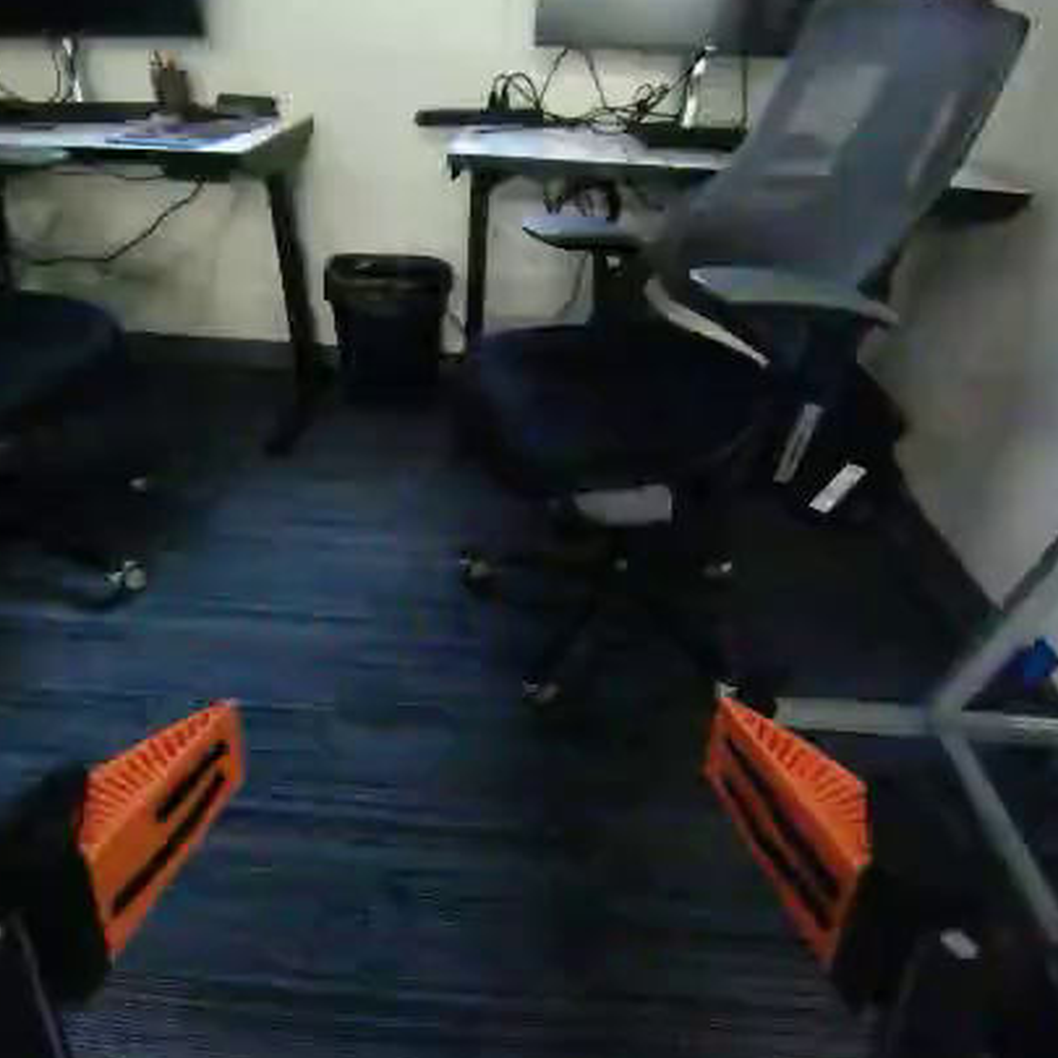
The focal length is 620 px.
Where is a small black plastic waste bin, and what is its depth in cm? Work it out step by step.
Location: (393, 322)
Edges: (389, 254), (389, 400)
Apparent size = 400 − 254 = 146 px
True size ≈ 43.6 cm
Depth = focal length × true size / apparent size = 620 × 43.6 / 146 = 185.2 cm
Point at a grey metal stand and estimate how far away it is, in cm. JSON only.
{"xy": [1014, 633], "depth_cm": 90.7}
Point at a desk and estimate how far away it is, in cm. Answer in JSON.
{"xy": [100, 139], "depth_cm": 130.3}
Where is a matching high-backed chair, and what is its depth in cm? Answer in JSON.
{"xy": [818, 160], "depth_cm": 84.7}
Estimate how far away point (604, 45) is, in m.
1.467
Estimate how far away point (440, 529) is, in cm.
157.4
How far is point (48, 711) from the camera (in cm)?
113.8
